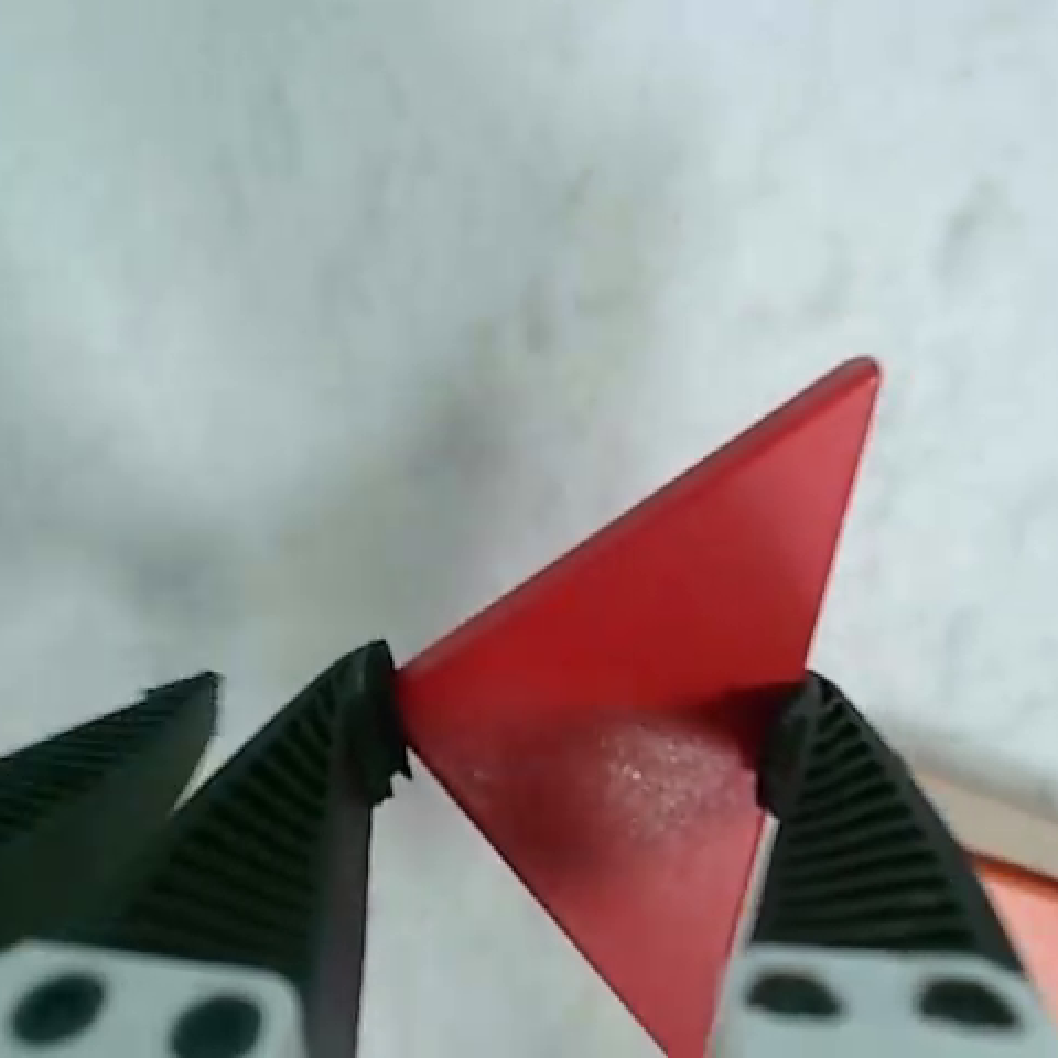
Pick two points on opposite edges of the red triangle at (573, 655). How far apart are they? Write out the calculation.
Physical size ≈ 4.1 cm
Edge pixels: (461, 626), (769, 708)
Apparent size = √((769 − 461)² + (708 − 626)²) = 319 px
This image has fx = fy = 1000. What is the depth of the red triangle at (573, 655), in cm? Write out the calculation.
Distance = focal length × physical size / apparent size = 1000 × 4.1 / 319 = 12.9 cm
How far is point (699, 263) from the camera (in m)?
0.18
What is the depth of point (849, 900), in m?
0.09
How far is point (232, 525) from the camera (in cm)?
20.6
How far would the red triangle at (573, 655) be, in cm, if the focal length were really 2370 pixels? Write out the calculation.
Distance = focal length × physical size / apparent size = 2370 × 4.1 / 319 = 30.5 cm
